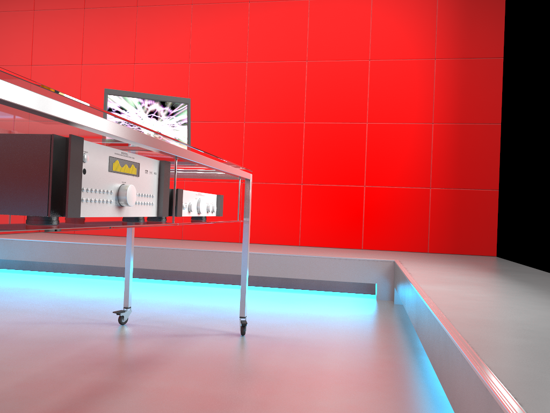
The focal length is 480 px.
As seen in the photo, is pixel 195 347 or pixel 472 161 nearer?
pixel 195 347

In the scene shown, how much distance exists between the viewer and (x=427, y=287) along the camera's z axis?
1.84 metres

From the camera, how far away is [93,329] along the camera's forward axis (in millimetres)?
1979

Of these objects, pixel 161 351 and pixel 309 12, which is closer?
pixel 161 351

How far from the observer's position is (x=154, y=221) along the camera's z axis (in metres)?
1.29

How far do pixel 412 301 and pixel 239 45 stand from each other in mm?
2810

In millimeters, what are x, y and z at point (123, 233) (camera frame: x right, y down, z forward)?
(-1312, 234, 4118)

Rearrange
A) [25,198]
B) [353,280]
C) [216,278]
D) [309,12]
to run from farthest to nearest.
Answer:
[309,12], [216,278], [353,280], [25,198]

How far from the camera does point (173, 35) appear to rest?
13.3 ft

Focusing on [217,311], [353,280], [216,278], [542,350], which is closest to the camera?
[542,350]

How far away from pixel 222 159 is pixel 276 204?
90.9 inches

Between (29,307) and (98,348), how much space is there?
844 millimetres

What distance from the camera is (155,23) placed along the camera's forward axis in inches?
161

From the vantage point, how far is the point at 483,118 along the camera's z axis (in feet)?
11.9

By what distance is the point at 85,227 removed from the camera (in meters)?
0.83

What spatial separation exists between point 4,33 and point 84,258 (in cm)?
250

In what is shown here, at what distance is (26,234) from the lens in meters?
3.96

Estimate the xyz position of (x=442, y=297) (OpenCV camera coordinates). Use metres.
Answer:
(0.58, 0.31, 1.63)

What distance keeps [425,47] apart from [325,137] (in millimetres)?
1032

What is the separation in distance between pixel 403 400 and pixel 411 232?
2469mm

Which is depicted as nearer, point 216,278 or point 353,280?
point 353,280

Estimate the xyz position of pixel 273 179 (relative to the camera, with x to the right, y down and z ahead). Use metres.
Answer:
(-0.02, -0.22, 3.89)

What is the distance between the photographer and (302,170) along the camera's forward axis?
385 cm
